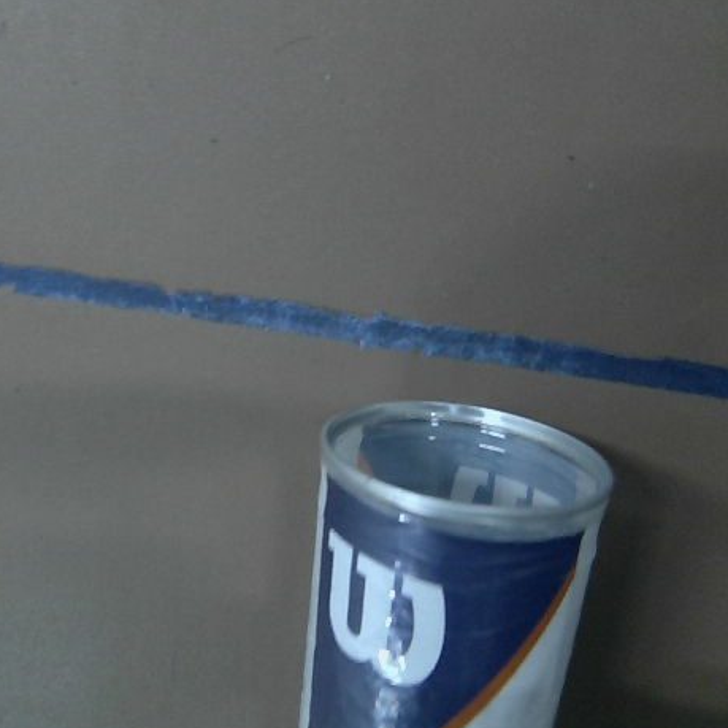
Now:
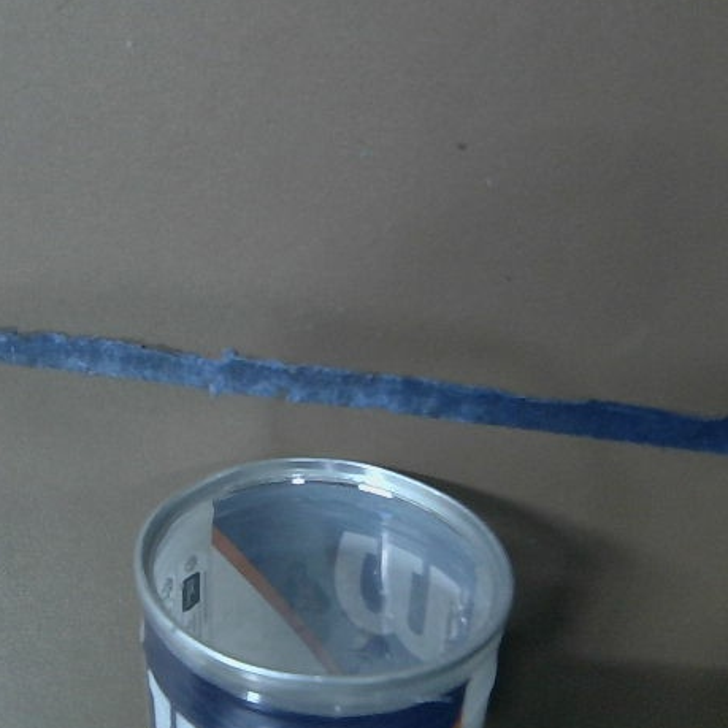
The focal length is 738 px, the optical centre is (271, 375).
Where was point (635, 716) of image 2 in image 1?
[698, 638]
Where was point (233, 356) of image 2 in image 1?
[382, 316]
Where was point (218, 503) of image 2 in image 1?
[366, 430]
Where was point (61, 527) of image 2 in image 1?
[225, 457]
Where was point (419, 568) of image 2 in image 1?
[523, 493]
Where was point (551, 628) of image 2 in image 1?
[628, 555]
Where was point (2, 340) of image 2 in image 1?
[199, 300]
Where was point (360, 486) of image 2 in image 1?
[480, 425]
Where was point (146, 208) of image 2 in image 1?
[326, 199]
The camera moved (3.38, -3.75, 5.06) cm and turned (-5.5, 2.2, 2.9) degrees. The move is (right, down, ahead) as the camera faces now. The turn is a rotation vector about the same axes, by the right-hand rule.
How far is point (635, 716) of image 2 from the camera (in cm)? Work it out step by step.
Same point in image 1: (698, 638)
Lens distortion: small
Without the rotation = (698, 638) rotated by (5.5, -2.2, -2.9) degrees = (660, 536)
Disparity in y = 536 - 716 = -180 px
Pixels from centre = 536 - 375 = 161 px
Depth = (focal length * move down - pixels from centre * move ahead) / disparity = (738 * (-3.75) - 161 * 5.06) / (-180) = (-2767.5 - 814.66) / (-180) = -3582.16 / (-180) = 19.9 cm
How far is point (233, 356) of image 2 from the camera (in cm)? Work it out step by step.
Same point in image 1: (382, 316)
Lens distortion: small
Without the rotation = (382, 316) rotated by (5.5, -2.2, -2.9) degrees = (349, 240)
Disparity in x = 349 - 233 = 116 px
Pixels from centre = 349 - 271 = 78 px
Depth = (focal length * move right - pixels from centre * move ahead) / disparity = (738 * 3.38 - 78 * 5.06) / 116 = (2494.44 - 394.68) / 116 = 2099.76 / 116 = 18.1 cm
